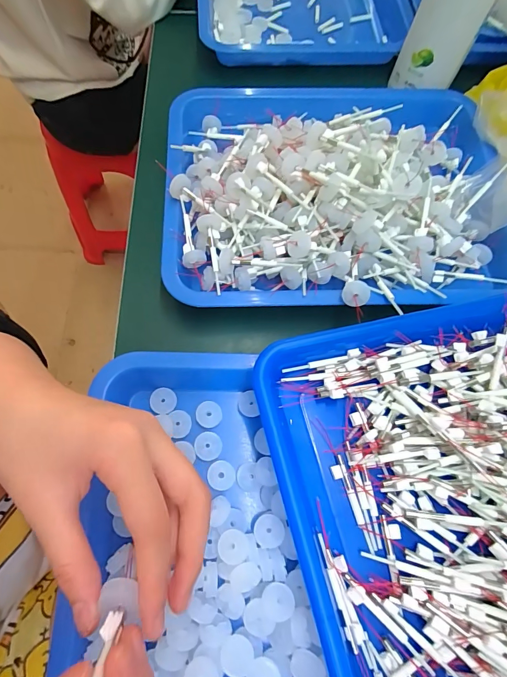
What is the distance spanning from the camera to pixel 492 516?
0.752 feet

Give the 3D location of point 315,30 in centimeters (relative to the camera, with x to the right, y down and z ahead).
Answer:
(7.9, -41.0, 50.0)

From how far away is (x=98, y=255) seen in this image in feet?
3.749

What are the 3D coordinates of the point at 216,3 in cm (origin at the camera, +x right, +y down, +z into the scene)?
(-5.1, -43.7, 48.1)

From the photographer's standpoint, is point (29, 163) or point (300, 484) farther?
point (29, 163)

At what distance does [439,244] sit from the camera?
1.120ft

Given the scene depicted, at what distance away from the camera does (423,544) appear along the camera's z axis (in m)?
0.233

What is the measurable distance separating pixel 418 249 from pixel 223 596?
31.7cm

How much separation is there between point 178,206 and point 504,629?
0.374 meters

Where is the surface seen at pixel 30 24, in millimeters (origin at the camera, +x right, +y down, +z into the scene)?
(-353, -490, 556)

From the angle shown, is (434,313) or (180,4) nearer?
(434,313)

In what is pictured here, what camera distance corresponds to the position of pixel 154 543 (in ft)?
0.481

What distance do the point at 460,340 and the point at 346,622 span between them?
20.5cm

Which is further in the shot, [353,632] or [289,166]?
[289,166]

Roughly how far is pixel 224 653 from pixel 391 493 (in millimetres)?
146

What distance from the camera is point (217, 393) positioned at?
0.973 ft

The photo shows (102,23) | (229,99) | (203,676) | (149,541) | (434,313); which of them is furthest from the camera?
(102,23)

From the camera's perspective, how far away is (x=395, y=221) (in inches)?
13.37

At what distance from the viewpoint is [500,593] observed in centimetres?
20.9

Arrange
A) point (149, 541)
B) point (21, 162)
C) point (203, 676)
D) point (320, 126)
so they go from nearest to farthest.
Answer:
point (149, 541), point (203, 676), point (320, 126), point (21, 162)

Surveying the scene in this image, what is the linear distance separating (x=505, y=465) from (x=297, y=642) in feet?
0.567

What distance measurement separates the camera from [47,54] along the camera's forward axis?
23.44 inches

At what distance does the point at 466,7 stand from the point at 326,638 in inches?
20.76
